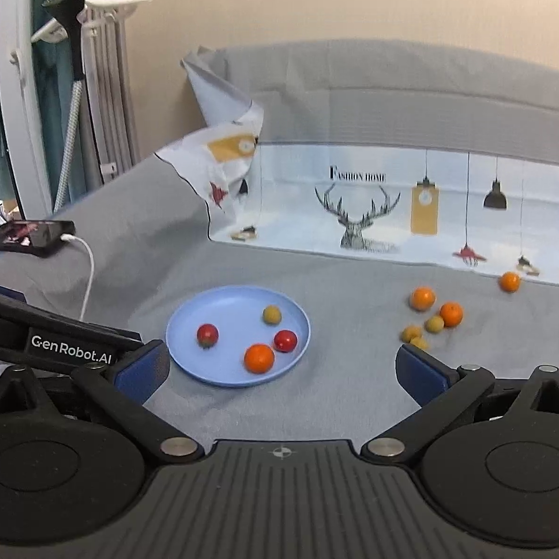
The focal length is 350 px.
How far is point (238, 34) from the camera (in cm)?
83.7
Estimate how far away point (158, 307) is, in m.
0.522
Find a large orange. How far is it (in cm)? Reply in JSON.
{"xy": [423, 296], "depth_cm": 51.4}
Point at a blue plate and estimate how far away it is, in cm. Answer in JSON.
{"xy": [233, 309], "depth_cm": 52.4}
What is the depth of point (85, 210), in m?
0.478
